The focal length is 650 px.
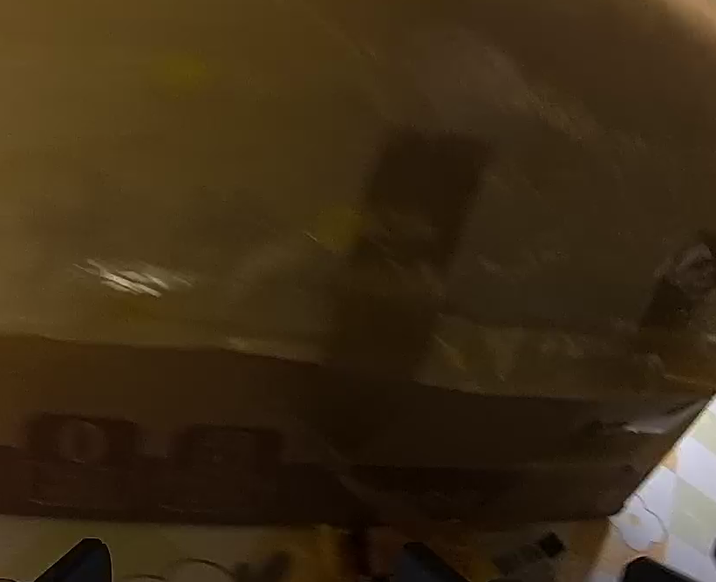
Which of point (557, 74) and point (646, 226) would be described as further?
point (646, 226)

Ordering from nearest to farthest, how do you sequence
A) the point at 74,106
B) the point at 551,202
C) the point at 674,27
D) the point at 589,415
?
the point at 74,106
the point at 674,27
the point at 551,202
the point at 589,415

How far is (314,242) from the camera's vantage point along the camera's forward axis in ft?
0.500

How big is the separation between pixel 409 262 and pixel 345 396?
47 mm

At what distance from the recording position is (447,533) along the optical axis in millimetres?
248

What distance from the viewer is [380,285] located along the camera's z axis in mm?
164

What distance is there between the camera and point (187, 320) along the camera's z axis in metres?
0.155

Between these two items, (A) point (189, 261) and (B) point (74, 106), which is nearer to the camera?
(B) point (74, 106)

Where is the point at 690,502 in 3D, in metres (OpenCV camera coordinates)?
(0.201, 0.113, 0.334)

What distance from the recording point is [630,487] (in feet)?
0.925

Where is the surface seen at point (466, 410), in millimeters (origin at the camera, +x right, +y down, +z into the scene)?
(35, 37, 204)

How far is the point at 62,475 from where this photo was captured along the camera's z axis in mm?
176

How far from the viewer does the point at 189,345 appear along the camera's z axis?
0.522 ft

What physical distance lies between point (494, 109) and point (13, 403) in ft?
0.470

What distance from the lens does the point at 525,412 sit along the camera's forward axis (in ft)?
0.699

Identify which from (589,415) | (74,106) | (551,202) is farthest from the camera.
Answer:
(589,415)

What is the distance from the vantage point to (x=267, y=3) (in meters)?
0.117

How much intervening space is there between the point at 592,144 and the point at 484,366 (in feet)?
0.232

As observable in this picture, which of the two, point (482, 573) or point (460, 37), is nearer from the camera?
point (460, 37)

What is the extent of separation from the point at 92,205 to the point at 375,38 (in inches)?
2.72

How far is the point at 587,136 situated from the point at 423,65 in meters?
0.049

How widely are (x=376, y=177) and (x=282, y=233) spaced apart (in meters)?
0.025

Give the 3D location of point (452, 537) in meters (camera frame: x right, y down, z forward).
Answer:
(0.040, 0.097, 0.247)
